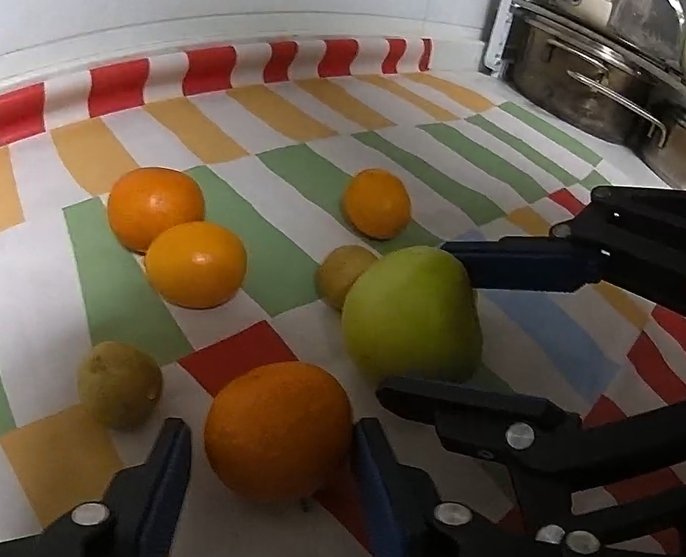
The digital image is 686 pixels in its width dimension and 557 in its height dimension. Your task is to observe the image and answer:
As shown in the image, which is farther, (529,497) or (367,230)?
(367,230)

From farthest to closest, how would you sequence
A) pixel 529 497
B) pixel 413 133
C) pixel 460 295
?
pixel 413 133
pixel 460 295
pixel 529 497

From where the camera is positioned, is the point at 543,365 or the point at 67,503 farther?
the point at 543,365

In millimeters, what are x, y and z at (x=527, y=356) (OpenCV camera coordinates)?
(82, 32, 185)

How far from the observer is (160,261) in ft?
0.498

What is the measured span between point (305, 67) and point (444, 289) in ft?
1.045

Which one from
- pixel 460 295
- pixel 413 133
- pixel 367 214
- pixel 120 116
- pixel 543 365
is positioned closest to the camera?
pixel 460 295

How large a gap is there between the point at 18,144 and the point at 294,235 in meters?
0.206

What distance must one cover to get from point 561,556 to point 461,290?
84 mm

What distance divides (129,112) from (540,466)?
0.322 metres

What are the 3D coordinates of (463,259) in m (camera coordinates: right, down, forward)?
(0.042, -0.007, 0.155)

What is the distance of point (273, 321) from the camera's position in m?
0.170

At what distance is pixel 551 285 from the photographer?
14.4 centimetres

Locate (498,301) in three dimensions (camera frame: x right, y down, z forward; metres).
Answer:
(0.075, 0.010, 0.207)

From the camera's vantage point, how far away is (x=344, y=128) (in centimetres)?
31.5

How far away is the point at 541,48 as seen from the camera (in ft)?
1.549

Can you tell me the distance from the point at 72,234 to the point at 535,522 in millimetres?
212

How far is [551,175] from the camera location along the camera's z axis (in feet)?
1.122

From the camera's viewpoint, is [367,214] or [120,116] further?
[120,116]

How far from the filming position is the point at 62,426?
118 millimetres

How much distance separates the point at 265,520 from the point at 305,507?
1.3 centimetres

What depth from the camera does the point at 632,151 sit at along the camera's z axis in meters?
0.515

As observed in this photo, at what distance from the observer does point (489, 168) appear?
31.9 centimetres
